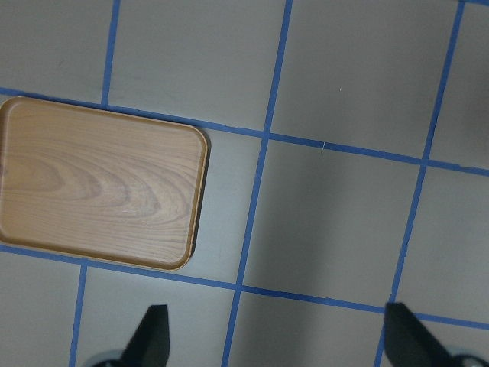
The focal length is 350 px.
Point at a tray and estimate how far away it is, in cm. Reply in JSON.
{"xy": [102, 185], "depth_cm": 53.1}
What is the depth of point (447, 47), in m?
0.513
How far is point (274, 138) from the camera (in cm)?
52.7
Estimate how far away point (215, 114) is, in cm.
52.3
